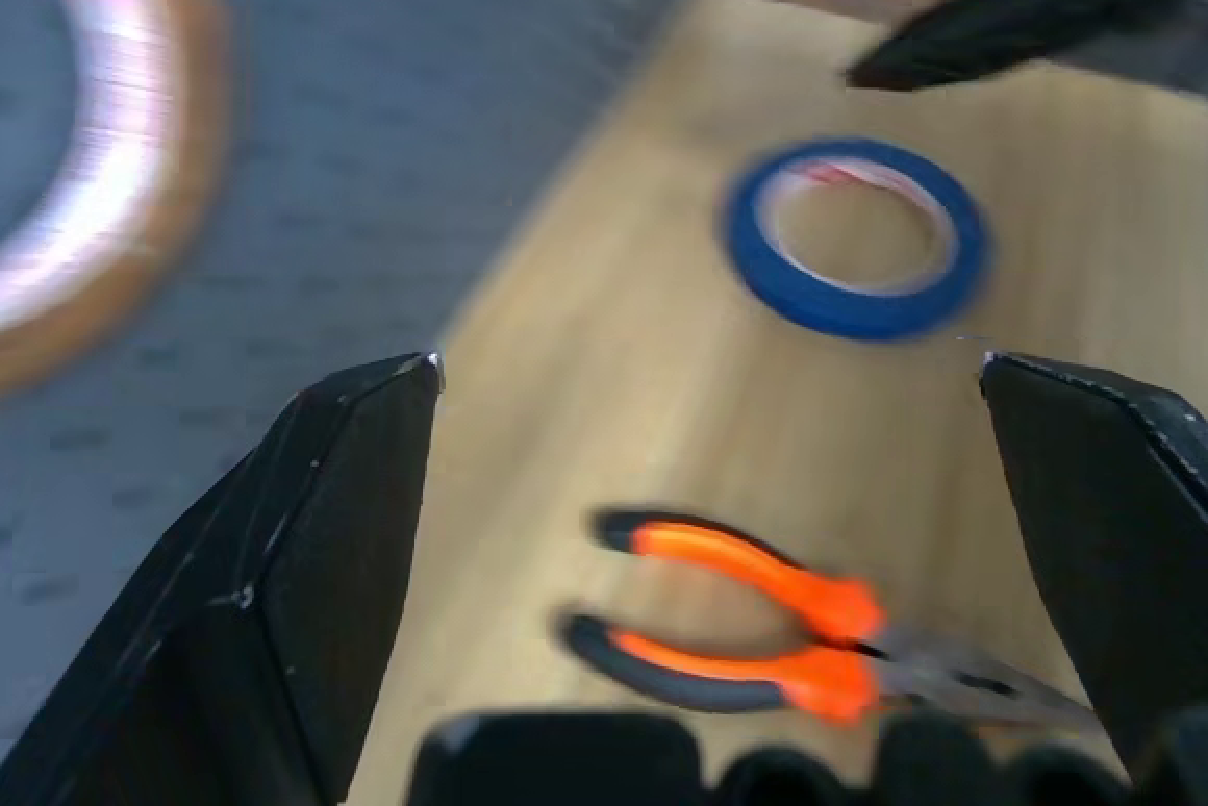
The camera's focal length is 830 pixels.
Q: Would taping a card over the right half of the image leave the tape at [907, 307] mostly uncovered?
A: no
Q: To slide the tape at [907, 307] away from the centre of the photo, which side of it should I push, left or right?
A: left
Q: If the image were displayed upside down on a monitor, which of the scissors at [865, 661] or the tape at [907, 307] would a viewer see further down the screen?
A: the tape
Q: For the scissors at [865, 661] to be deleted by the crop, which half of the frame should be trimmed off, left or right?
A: right
